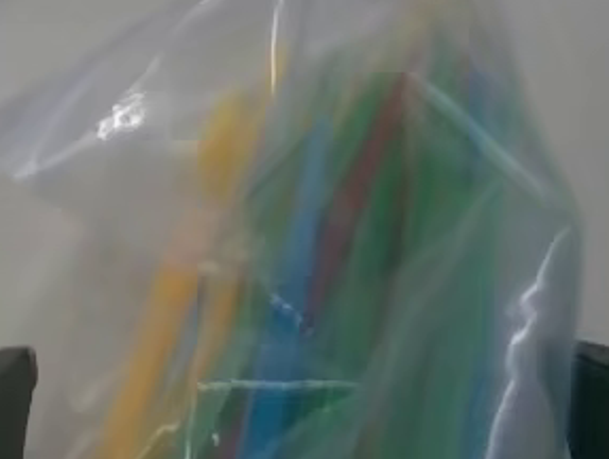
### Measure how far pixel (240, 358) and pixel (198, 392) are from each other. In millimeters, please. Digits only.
7

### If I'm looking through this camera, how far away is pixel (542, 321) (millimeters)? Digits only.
99

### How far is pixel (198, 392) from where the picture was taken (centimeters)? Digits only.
9.8

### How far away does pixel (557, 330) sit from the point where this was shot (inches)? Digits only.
3.9

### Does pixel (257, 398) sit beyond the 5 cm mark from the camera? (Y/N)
Y

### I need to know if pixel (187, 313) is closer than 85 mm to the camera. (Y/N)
N

